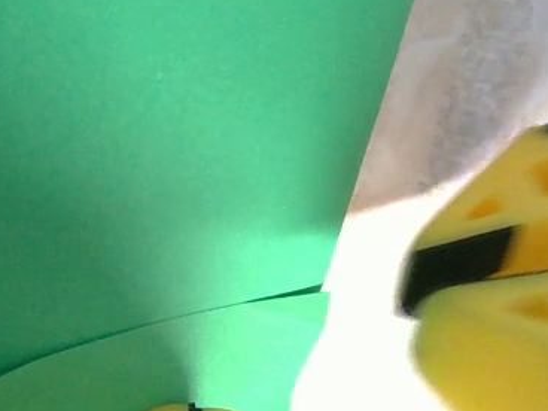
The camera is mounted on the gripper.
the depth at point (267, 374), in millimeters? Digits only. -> 105
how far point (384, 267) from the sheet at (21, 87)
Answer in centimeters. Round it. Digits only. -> 10
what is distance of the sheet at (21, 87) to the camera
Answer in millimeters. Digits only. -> 52
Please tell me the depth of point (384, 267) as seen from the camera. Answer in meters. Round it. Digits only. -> 0.13
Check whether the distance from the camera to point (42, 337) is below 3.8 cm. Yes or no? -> No
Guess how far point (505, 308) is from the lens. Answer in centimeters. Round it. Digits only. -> 8
